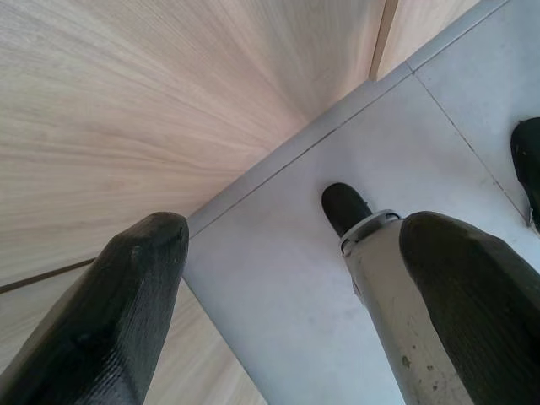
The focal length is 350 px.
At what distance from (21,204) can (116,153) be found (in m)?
0.07

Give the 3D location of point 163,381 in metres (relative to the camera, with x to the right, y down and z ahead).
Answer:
(-0.147, 0.252, 0.473)

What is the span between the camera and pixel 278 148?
638 millimetres

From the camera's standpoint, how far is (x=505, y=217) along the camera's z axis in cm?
57.5

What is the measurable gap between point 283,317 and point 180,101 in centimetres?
52.5

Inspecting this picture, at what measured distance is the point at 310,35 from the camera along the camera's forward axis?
285 millimetres

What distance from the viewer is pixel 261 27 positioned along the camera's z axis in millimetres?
228

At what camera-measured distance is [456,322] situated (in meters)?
0.07

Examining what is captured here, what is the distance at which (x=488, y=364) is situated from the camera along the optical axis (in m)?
0.07

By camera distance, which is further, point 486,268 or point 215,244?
point 215,244

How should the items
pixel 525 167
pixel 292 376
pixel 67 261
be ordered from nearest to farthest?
pixel 67 261 < pixel 525 167 < pixel 292 376

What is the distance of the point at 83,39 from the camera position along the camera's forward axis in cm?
15.1

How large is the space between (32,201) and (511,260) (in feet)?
0.93

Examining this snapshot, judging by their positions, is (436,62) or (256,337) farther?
(256,337)

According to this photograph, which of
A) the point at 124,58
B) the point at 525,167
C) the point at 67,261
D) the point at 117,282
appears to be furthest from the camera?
the point at 525,167

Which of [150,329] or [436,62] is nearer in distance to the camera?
[150,329]

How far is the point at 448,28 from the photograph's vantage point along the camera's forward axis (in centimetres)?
57.3

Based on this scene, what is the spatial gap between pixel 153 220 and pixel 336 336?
25.05 inches

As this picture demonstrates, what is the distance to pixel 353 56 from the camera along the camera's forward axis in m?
0.41

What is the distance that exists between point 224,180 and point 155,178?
0.23 metres

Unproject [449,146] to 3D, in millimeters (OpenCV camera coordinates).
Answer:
(310, -94, 583)

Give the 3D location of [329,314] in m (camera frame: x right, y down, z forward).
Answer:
(0.115, 0.217, 0.651)

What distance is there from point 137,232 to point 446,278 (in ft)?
0.24
